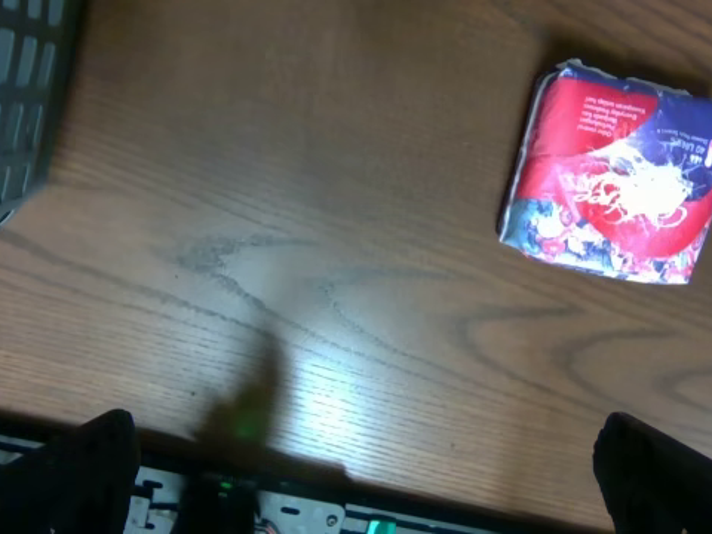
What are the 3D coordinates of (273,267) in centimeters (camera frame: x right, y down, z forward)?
(-6.2, 0.1, 36.4)

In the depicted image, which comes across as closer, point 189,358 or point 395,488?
point 189,358

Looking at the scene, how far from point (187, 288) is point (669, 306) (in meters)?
0.388

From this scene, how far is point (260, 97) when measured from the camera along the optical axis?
334mm

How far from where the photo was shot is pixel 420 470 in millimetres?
416

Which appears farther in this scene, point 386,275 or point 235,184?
point 386,275

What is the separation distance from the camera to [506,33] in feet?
1.094

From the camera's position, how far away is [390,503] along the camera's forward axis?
410 mm

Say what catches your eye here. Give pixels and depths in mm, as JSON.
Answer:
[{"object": "red packet", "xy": [623, 177], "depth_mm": 302}]

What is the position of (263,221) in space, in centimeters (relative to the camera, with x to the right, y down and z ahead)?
(-6.8, -3.3, 35.5)

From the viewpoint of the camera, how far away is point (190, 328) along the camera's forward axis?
372 millimetres

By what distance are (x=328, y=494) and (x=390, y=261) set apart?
0.201 meters

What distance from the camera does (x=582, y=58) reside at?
340 millimetres

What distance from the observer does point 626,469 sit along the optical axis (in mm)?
84

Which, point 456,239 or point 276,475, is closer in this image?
point 456,239

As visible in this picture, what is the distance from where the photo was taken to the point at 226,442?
39.7 cm

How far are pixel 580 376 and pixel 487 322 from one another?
0.099 metres

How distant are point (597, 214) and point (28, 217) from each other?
1.286 ft
